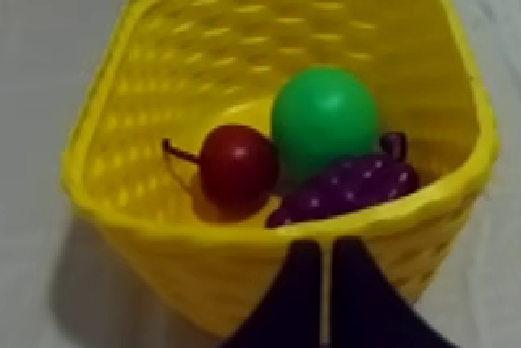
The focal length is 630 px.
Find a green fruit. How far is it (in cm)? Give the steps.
Location: (322, 118)
Opposite edges: (273, 138), (371, 96)
Apparent size = √((371 − 273)² + (138 − 96)²) = 107 px
Physical size ≈ 6.4 cm
Distance = focal length × physical size ÷ apparent size = 630 × 6.4 ÷ 107 = 37.7 cm
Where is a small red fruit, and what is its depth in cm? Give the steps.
Location: (237, 164)
Opposite edges: (200, 184), (261, 132)
Apparent size = √((261 − 200)² + (184 − 132)²) = 80 px
Physical size ≈ 4.8 cm
Distance = focal length × physical size ÷ apparent size = 630 × 4.8 ÷ 80 = 37.8 cm
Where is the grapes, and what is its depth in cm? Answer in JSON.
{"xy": [345, 186], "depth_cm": 31.9}
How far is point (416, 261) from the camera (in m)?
0.265
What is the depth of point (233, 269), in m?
0.234
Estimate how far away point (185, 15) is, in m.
0.399
